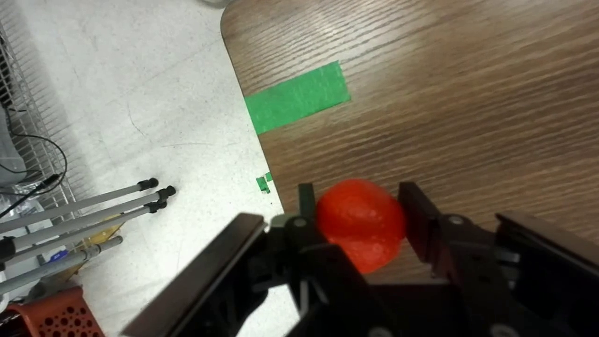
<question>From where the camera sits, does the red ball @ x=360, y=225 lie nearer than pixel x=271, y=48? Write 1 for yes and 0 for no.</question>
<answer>1</answer>
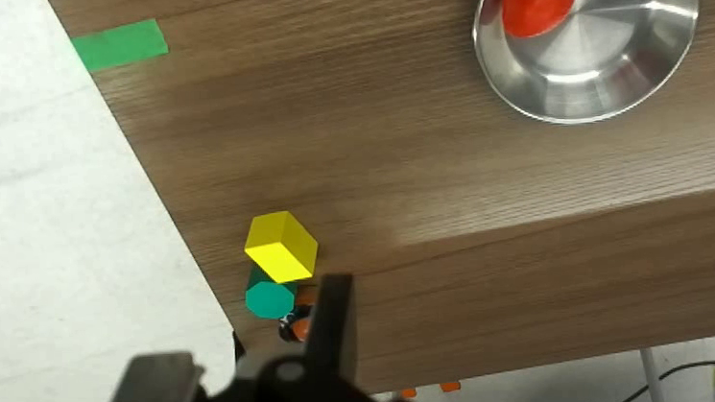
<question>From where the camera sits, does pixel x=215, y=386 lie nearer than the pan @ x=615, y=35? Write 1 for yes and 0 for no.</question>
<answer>0</answer>
